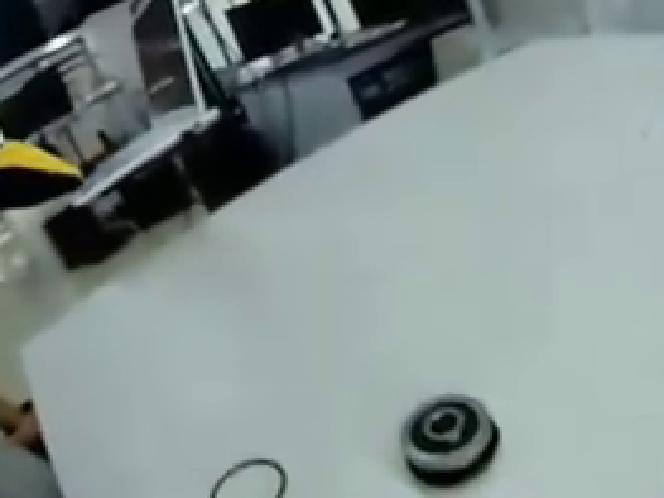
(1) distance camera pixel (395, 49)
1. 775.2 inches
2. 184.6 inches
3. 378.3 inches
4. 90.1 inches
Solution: 4.
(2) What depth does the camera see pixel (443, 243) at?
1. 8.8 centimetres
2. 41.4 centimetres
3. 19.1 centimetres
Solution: 2.
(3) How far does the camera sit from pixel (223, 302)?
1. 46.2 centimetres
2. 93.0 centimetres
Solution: 1.
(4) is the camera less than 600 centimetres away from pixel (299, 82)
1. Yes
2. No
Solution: 1.
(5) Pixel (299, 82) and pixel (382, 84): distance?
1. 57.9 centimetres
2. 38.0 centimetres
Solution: 2.
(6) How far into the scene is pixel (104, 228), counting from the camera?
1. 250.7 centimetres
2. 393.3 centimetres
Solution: 2.
